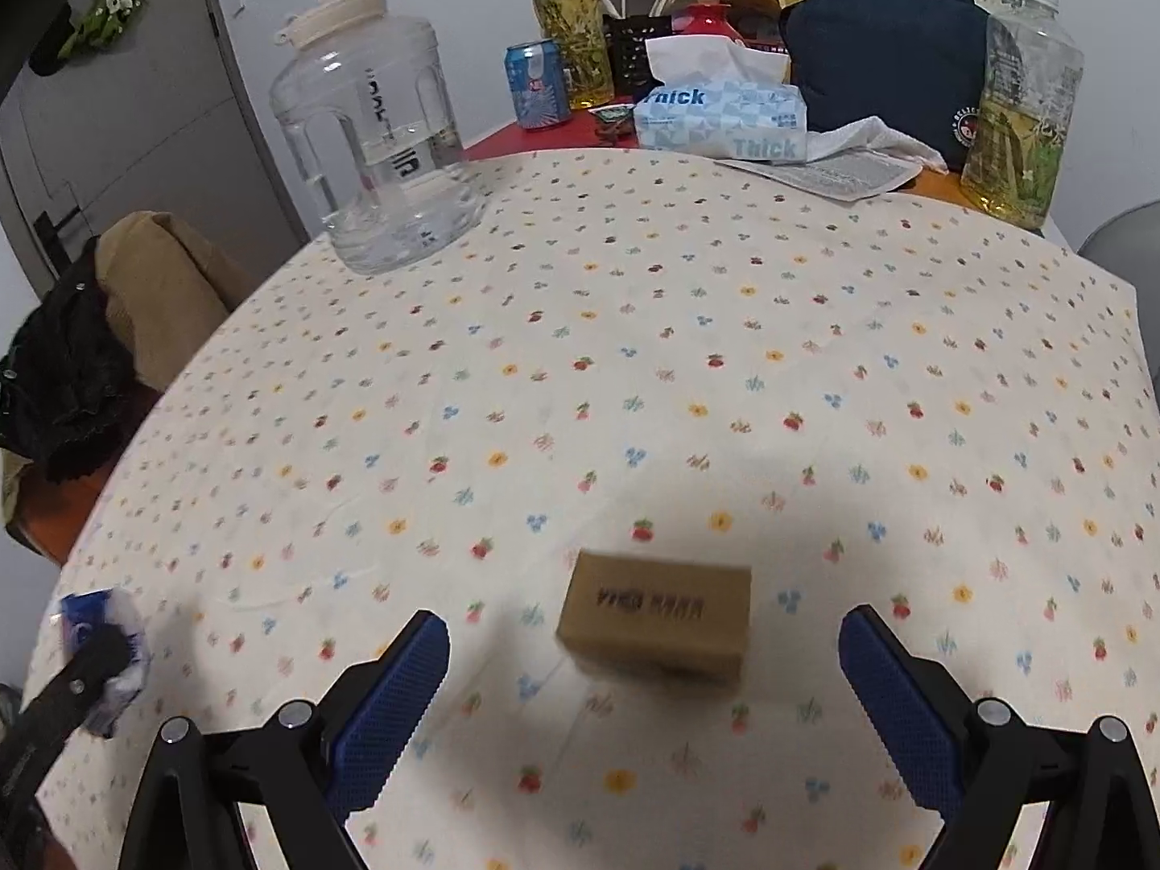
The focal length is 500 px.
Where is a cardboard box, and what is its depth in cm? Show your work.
Location: (659, 624)
Opposite edges: (562, 607), (749, 628)
Size in the image = sqrt((749 - 562)^2 + (628 - 607)^2) = 188 px
Physical size: about 4.6 cm
Depth = focal length * physical size / size in the image = 500 * 4.6 / 188 = 12.2 cm
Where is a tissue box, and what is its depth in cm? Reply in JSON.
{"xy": [724, 118], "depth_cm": 30.6}
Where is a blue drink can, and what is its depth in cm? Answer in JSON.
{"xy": [537, 82], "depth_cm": 41.2}
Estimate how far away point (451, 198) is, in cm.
28.2
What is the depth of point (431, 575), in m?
0.159
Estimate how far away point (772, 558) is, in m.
0.152
